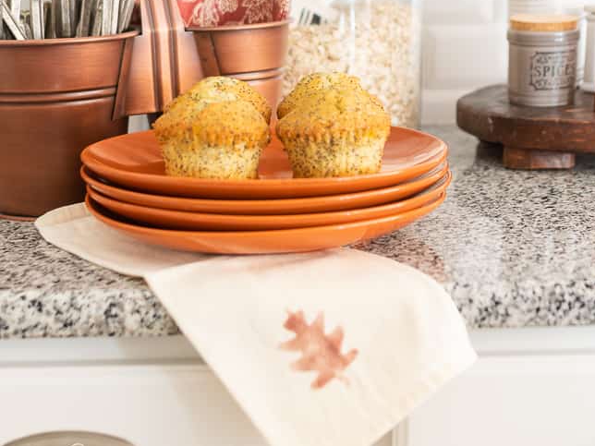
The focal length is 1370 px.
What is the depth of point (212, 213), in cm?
89.7
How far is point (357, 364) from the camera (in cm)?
85.0
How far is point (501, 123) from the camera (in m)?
1.130
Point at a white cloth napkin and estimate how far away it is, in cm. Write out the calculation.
Location: (298, 333)
Edges: (36, 223), (435, 389)
Span in the image = sqrt((435 - 36)^2 + (389 - 223)^2) = 432 px
True span ≈ 27.1 cm
Distance = focal length * true span / span in the image = 1370 * 27.1 / 432 = 85.9 cm
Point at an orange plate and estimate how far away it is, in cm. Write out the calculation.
Location: (269, 203)
Edges: (94, 189), (446, 170)
Span in the image = sqrt((446 - 94)^2 + (189 - 170)^2) = 353 px
True span ≈ 23.0 cm
Distance = focal length * true span / span in the image = 1370 * 23.0 / 353 = 89.3 cm
